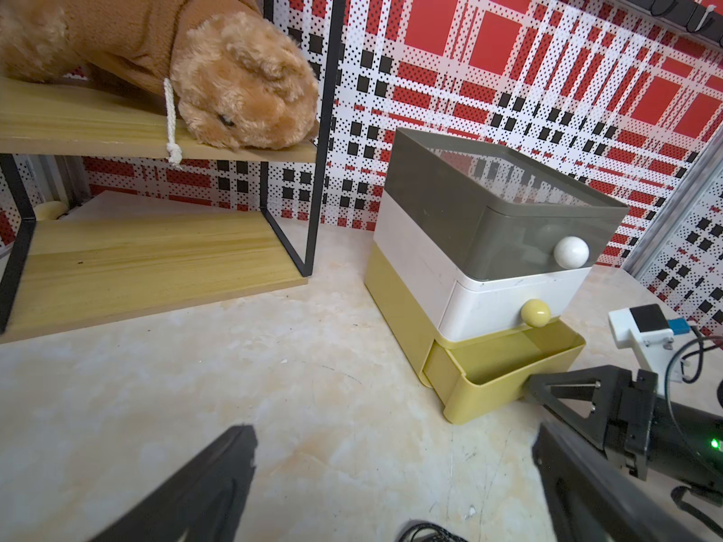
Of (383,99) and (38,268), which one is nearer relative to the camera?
(38,268)

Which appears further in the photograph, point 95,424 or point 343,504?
point 95,424

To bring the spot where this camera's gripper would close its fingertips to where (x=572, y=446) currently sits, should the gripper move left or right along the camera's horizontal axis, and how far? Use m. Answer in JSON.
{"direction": "right", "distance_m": 0.045}

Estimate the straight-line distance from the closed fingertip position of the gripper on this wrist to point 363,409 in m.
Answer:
0.232

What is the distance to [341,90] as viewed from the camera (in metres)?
0.513

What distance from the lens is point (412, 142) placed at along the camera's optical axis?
324 millimetres

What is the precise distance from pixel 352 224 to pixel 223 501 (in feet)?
1.927

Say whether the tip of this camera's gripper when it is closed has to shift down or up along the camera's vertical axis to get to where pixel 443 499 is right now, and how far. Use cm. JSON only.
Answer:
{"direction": "down", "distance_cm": 13.5}

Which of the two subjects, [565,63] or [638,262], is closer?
[565,63]

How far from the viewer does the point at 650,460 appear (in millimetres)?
225

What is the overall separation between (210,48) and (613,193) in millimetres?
809

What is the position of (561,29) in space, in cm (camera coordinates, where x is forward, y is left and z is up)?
(47.1, -33.4, 37.9)

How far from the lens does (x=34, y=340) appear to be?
32.0 cm

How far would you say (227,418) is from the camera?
0.287 meters

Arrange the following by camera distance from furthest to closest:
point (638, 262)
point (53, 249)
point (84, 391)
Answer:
point (638, 262)
point (53, 249)
point (84, 391)

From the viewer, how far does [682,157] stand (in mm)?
603

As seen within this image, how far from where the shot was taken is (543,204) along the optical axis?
0.235 m

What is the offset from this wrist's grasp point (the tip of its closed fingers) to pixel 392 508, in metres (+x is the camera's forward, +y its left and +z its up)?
(0.153, -0.015, -0.131)

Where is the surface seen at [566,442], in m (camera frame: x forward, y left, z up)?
(0.077, -0.056, -0.044)

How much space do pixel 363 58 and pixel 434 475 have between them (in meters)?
0.542

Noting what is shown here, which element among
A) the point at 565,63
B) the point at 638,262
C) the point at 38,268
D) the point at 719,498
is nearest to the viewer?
the point at 719,498

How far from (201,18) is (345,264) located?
328 mm

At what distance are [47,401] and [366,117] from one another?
0.513 m

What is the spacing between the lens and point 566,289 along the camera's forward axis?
0.330 metres

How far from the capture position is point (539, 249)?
0.265m

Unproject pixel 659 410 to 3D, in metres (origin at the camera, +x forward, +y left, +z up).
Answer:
(0.226, -0.247, -0.108)

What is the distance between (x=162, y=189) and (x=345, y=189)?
31.6 cm
